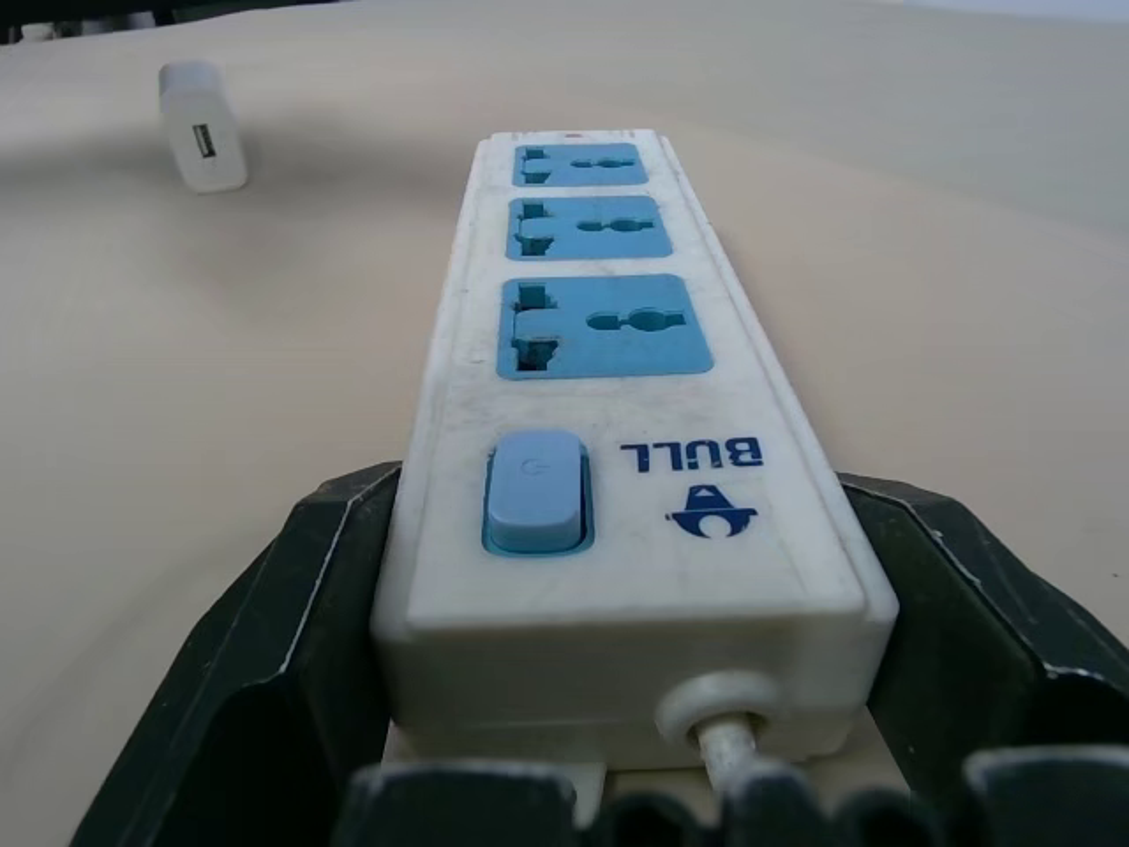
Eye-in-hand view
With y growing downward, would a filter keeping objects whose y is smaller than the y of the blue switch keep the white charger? yes
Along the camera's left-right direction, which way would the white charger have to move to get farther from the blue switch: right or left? left
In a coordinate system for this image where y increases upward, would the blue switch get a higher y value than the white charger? no
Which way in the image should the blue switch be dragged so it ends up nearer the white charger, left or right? left
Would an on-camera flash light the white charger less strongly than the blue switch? yes
